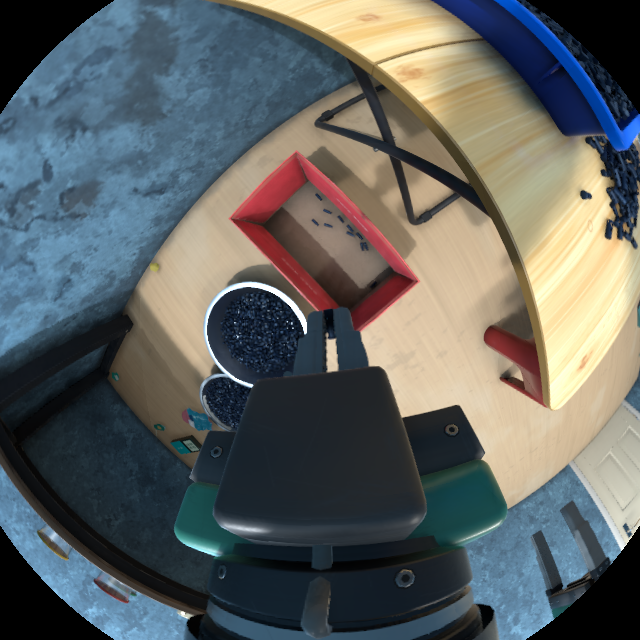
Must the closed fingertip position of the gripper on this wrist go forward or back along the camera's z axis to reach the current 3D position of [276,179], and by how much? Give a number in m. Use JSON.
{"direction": "forward", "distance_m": 0.208}

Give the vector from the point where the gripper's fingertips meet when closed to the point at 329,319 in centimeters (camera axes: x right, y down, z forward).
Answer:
(0.0, 0.0, -0.4)

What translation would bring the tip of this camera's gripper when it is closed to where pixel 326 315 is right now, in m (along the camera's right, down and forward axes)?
(-0.002, -0.003, -0.003)

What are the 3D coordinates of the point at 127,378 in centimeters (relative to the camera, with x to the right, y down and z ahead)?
(-92.3, 28.1, 80.1)

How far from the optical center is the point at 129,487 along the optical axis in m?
0.59

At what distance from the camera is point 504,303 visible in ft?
1.83

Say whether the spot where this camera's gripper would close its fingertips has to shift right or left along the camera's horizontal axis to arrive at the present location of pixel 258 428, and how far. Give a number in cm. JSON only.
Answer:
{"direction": "left", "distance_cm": 1.8}

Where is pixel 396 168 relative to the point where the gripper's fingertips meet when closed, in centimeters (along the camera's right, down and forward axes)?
(13.5, -28.1, 17.6)

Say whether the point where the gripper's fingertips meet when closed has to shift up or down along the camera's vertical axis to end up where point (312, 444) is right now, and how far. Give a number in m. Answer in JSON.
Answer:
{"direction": "down", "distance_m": 0.020}

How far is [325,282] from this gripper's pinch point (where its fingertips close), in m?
0.43

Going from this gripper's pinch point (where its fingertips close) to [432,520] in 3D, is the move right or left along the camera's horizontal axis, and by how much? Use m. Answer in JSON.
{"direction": "right", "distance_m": 0.016}

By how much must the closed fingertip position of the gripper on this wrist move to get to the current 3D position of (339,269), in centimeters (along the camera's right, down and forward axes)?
(4.3, -13.0, 41.0)

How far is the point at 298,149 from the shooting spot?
0.49 metres

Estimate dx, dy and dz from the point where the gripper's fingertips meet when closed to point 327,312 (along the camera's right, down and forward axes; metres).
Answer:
(-0.002, -0.005, -0.004)

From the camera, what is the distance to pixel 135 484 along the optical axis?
2.074 ft

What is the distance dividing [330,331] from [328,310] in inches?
0.60

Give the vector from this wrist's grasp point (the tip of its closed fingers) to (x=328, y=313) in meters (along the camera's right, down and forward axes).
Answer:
(-0.001, -0.004, -0.004)

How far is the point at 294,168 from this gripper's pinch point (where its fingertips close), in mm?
376
